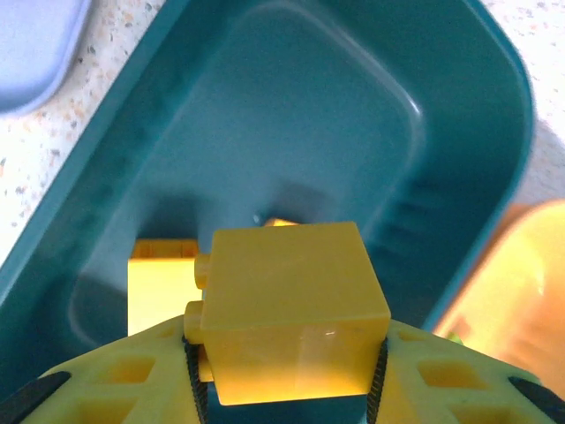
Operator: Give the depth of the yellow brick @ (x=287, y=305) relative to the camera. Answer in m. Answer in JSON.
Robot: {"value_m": 0.078}
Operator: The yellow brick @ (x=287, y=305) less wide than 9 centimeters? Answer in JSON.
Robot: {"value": true}
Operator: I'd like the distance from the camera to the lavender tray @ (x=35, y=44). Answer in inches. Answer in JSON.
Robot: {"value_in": 5.7}
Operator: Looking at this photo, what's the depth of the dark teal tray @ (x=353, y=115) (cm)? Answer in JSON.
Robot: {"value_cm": 19.5}
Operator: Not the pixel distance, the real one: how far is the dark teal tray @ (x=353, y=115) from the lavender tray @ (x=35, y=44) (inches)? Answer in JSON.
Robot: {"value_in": 6.1}
